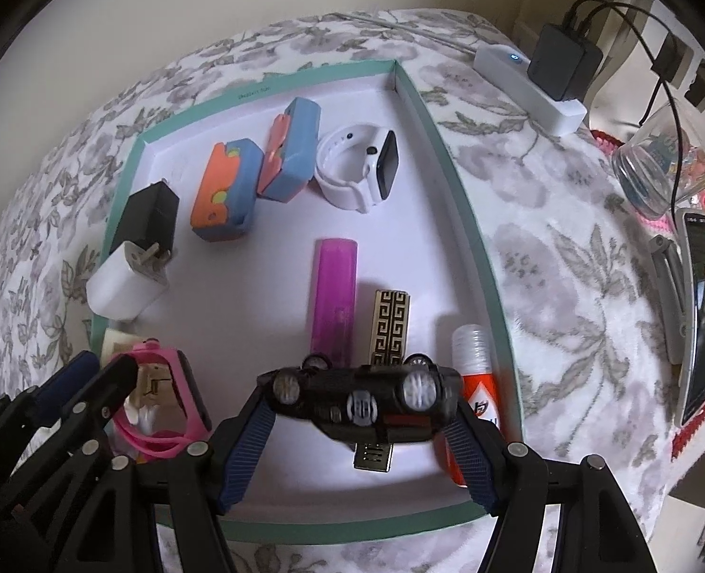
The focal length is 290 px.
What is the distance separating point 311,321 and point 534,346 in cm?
12.3

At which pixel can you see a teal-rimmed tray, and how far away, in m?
[441,153], 0.150 m

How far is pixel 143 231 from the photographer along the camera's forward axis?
0.146 metres

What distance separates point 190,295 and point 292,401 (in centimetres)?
11.2

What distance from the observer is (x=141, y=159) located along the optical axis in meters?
0.191

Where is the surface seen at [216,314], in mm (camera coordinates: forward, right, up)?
(155, -79, -15)

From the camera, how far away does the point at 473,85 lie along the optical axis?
0.677 ft

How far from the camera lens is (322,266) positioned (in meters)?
0.149

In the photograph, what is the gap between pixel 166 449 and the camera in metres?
0.103

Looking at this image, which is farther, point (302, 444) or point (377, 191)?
point (377, 191)

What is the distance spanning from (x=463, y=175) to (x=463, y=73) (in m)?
0.146

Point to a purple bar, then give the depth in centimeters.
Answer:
(333, 296), 14.3 centimeters

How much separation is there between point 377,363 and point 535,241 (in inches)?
4.92

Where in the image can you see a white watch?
[361, 167]

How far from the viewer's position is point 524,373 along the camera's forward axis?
13.3 cm

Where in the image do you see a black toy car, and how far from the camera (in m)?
(358, 396), 0.085 m

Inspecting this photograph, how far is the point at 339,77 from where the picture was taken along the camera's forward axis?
19.0 cm

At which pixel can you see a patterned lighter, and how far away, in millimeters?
(387, 330), 124 millimeters

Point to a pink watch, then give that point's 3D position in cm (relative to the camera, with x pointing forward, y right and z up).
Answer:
[182,398], at (10.6, -7.5, -4.8)

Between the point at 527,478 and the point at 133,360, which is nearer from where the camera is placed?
the point at 527,478

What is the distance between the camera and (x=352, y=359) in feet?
0.463

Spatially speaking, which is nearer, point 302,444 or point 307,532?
point 307,532

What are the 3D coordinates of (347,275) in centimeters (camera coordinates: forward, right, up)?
(14.5, -0.3, 0.6)
